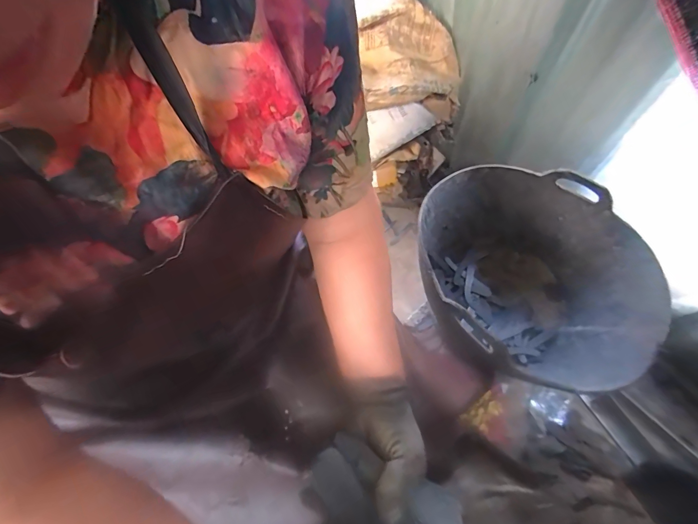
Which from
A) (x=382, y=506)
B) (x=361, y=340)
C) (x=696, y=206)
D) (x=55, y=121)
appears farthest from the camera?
(x=696, y=206)

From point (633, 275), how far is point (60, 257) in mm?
781

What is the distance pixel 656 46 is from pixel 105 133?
0.89 metres

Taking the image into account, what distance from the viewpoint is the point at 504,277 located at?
2.538 ft

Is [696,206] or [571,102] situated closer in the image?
[696,206]

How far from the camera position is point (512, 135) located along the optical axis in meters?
0.97

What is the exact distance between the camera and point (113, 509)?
25.3 cm

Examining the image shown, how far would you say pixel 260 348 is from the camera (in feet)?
1.27

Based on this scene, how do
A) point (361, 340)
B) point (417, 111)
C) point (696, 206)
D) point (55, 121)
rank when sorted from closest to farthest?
point (55, 121), point (361, 340), point (696, 206), point (417, 111)

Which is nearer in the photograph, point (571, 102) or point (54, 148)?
point (54, 148)

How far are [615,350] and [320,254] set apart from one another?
531 millimetres

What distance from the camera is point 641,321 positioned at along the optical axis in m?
0.55

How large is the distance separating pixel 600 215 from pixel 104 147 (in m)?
0.76

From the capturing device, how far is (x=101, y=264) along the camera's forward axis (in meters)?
0.20

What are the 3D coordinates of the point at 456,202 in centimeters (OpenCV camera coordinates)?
(22.5, -12.5, 71.4)

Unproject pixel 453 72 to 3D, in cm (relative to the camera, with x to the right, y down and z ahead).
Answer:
(32.6, -59.2, 106.8)

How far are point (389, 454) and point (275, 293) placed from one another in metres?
0.20

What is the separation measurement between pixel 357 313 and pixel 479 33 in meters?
0.94

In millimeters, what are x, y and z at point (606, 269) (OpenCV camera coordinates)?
(489, 14, 648)

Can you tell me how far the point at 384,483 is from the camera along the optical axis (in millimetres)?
276

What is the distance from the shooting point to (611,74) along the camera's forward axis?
0.73 m

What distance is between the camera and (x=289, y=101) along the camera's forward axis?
0.712ft
